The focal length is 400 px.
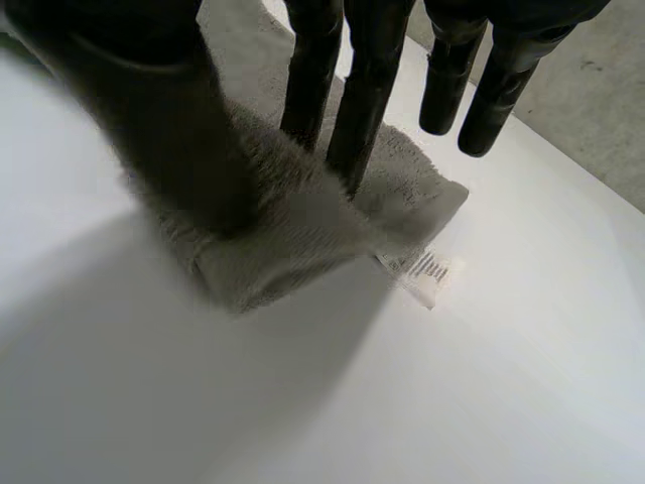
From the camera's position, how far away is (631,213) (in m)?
0.556

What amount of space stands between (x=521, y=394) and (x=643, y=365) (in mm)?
144

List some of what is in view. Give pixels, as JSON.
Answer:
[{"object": "small white printed label", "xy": [428, 273]}]

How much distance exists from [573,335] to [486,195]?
0.472 ft

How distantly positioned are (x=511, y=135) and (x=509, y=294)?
13.97 inches

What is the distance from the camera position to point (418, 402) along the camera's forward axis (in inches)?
7.19

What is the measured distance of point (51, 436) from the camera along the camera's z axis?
4.88 inches

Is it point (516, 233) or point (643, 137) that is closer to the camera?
point (516, 233)

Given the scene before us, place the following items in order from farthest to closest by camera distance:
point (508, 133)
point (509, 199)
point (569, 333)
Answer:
point (508, 133)
point (509, 199)
point (569, 333)

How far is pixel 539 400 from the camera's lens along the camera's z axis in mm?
214

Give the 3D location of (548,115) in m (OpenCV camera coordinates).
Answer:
(0.349, -0.188, 0.599)

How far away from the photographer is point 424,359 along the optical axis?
200 mm

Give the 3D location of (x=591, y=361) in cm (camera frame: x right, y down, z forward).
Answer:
(17.8, 8.0, 25.7)

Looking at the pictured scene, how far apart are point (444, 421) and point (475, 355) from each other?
0.161 feet

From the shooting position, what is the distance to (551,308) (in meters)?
0.276

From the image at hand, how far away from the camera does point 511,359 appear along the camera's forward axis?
0.225m

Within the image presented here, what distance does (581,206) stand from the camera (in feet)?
1.535

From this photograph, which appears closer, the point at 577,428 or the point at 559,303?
the point at 577,428
